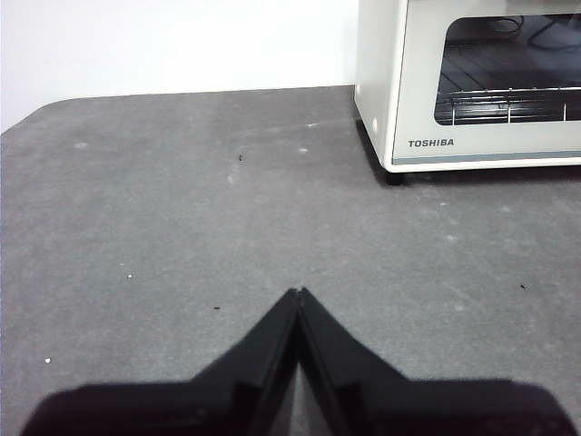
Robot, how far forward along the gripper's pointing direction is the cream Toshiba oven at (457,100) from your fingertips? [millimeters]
269 millimetres.
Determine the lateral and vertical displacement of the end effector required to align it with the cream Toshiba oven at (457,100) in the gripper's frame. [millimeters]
138 millimetres right and 41 millimetres up.
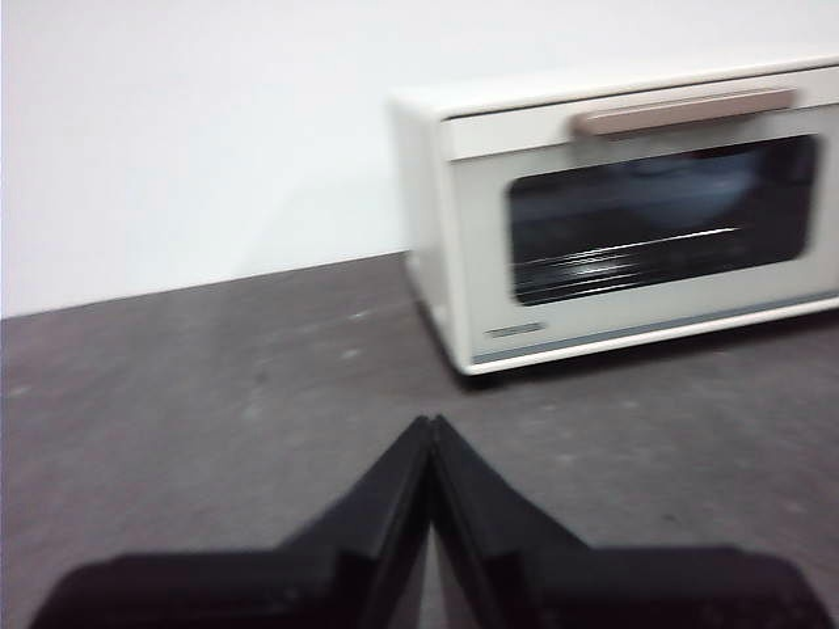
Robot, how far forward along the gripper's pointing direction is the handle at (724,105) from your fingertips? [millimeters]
264 millimetres.
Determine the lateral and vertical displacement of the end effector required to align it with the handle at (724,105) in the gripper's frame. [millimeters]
170 millimetres right and 64 millimetres up.
